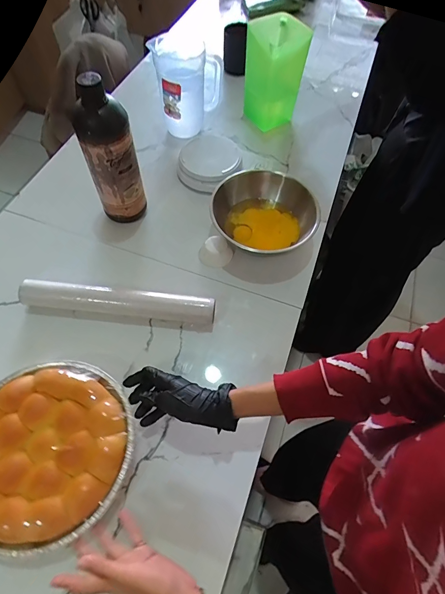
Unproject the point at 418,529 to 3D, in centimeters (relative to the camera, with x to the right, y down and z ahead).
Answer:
(14.5, 17.2, 25.8)

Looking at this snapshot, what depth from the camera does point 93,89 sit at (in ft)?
1.553

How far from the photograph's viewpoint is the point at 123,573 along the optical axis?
0.330 meters

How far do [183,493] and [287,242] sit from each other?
0.451 meters

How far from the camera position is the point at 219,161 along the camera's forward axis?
0.724 m

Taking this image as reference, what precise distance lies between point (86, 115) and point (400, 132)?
0.645m

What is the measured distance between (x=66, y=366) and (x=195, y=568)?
306mm

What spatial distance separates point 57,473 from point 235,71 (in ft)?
3.092

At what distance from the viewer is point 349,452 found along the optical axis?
44.8 cm

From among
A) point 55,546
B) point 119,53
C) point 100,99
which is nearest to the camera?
point 55,546

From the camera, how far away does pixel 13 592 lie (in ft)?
1.319

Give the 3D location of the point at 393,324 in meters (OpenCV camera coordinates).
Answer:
(0.723, 0.118, 1.469)

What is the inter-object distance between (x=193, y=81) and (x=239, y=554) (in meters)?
0.848

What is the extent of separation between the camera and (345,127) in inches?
35.30

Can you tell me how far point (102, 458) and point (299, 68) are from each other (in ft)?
2.665

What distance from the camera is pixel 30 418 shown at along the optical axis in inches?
17.85

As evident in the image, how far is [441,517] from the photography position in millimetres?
226

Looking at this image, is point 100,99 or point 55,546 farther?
point 100,99

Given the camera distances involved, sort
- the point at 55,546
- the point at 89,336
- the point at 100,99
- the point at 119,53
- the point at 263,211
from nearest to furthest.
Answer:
the point at 55,546
the point at 100,99
the point at 89,336
the point at 263,211
the point at 119,53

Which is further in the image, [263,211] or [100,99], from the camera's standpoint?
[263,211]

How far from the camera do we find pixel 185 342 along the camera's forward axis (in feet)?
1.833

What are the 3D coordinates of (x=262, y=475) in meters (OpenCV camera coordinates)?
(0.130, 0.574, 1.123)

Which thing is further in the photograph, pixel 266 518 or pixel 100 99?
pixel 266 518
